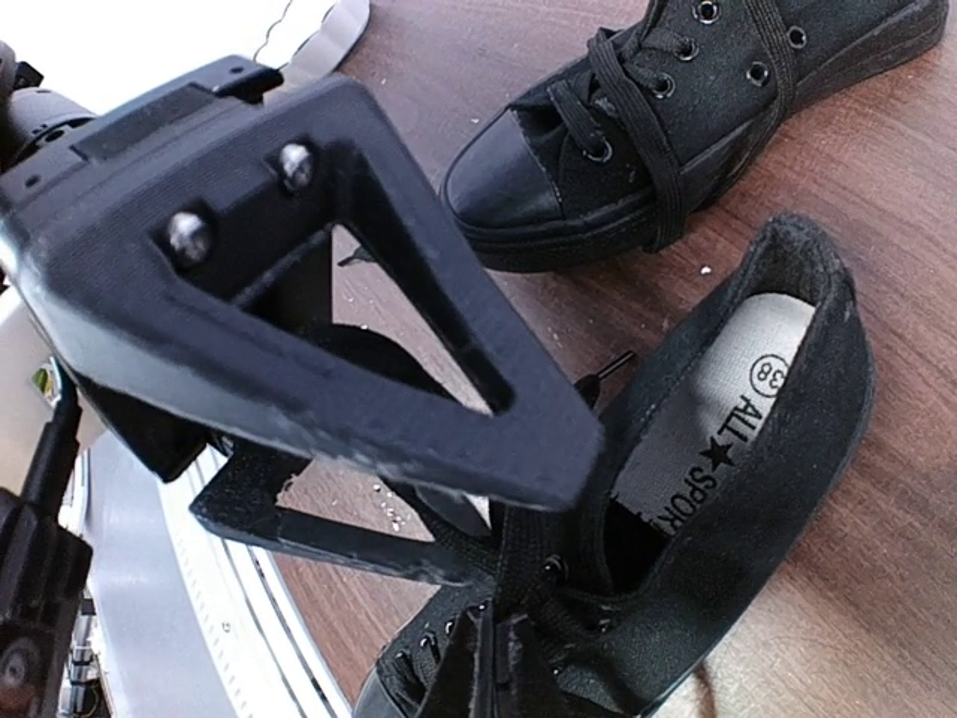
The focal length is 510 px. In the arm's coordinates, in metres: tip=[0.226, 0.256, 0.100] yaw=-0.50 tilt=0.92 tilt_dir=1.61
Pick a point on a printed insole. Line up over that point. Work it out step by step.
Printed insole: at (706, 425)
Spot straight below the gripper: (546, 611)
Error right in the picture ≈ 0.033 m
Error up in the picture ≈ 0.048 m
Picture right, in the arm's axes = (cos(yaw), sin(yaw)) = (cos(-0.50), sin(-0.50)) = (0.878, -0.479)
Picture up, in the arm's axes = (-sin(yaw), cos(yaw)) = (0.479, 0.878)
Move = error right × picture right + error up × picture up = 0.033 × (0.878, -0.479) + 0.048 × (0.479, 0.878) = (0.052, 0.026) m
New position = tip + move = (0.226, 0.256) + (0.052, 0.026) = (0.278, 0.282) m
Length of the move = √(0.052² + 0.026²) = 0.058 m
Lined up before the move (within 0.02 m)? 0.058 ≥ 0.02, so no
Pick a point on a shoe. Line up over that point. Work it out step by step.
Shoe: at (592, 168)
Spot straight below the gripper: (546, 611)
Error right in the picture ≈ 0.015 m
Error up in the picture ≈ 0.133 m
Picture right, in the arm's axes = (cos(yaw), sin(yaw)) = (cos(-0.50), sin(-0.50)) = (0.878, -0.479)
Picture up, in the arm's axes = (-sin(yaw), cos(yaw)) = (0.479, 0.878)
Move = error right × picture right + error up × picture up = 0.015 × (0.878, -0.479) + 0.133 × (0.479, 0.878) = (0.077, 0.110) m
New position = tip + move = (0.226, 0.256) + (0.077, 0.110) = (0.303, 0.366) m
Length of the move = √(0.077² + 0.110²) = 0.134 m
Lined up before the move (within 0.02 m)? 0.134 ≥ 0.02, so no
